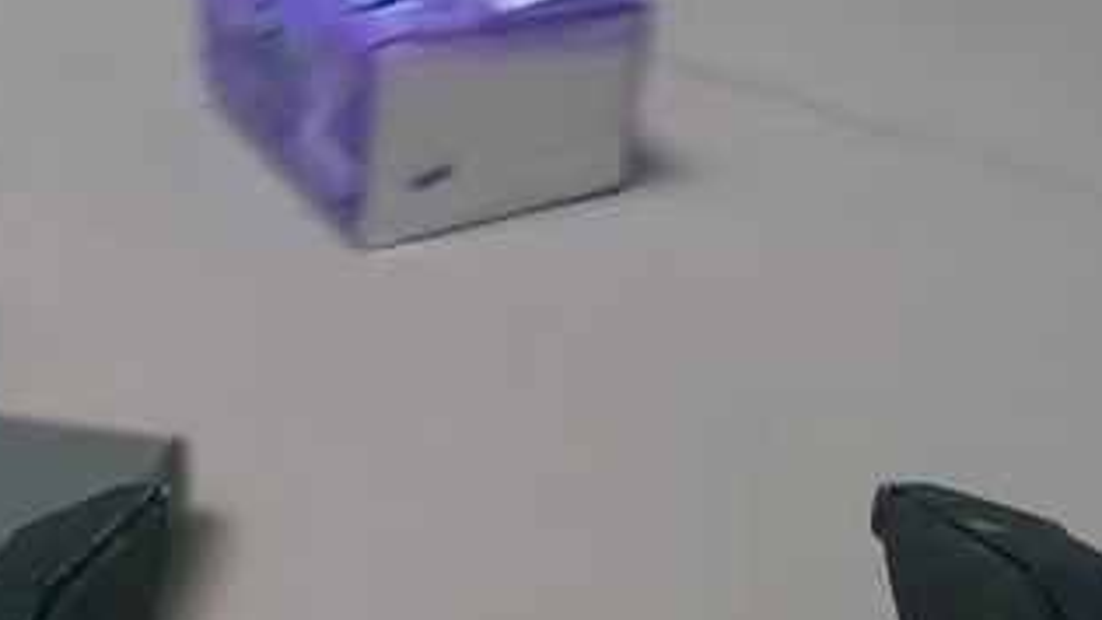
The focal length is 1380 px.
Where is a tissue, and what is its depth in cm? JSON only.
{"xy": [439, 68], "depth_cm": 37.5}
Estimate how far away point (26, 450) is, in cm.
27.0
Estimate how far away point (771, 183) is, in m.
0.440
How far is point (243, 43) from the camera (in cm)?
42.5
